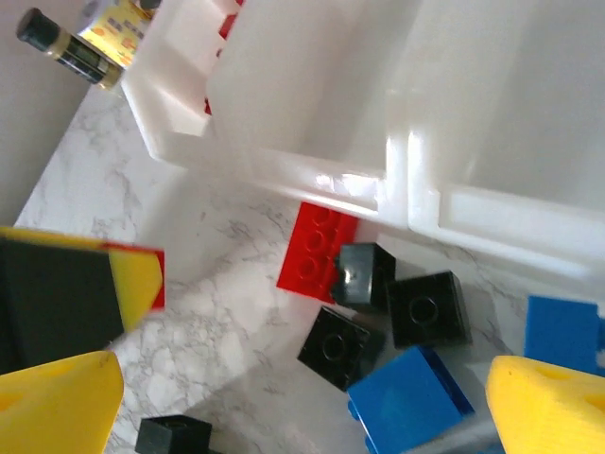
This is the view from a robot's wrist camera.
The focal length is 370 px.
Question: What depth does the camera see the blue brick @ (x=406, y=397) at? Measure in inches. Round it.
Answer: 6 inches

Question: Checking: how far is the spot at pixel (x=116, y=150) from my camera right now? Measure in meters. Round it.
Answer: 0.43 meters

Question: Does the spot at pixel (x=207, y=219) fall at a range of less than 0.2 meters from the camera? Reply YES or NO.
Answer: NO

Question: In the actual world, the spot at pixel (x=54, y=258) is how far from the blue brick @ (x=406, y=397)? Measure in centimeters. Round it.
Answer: 15 centimeters

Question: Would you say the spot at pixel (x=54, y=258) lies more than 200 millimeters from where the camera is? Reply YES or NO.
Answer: NO

